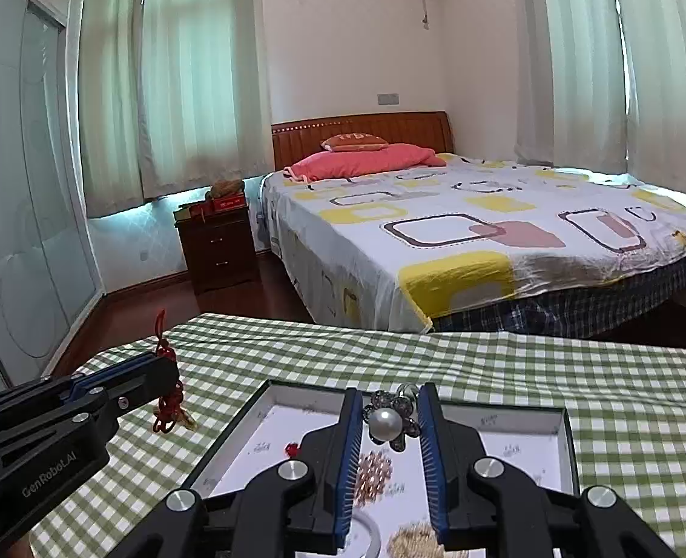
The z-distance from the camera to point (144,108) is 195.3 centimeters.
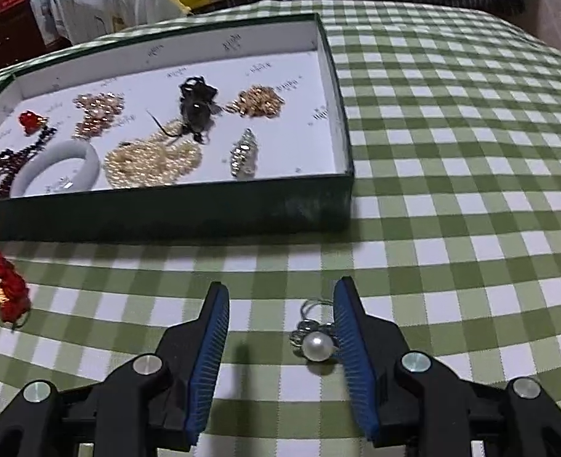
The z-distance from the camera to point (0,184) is 21.4 centimeters.
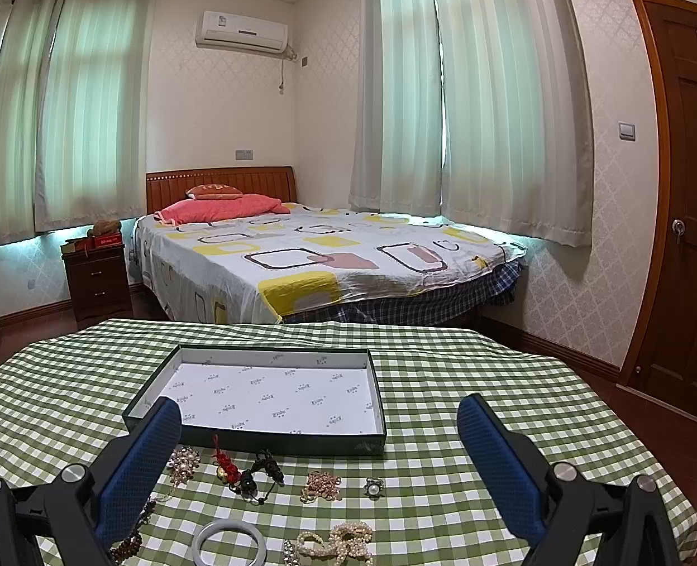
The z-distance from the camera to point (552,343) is 159.2 centimeters.
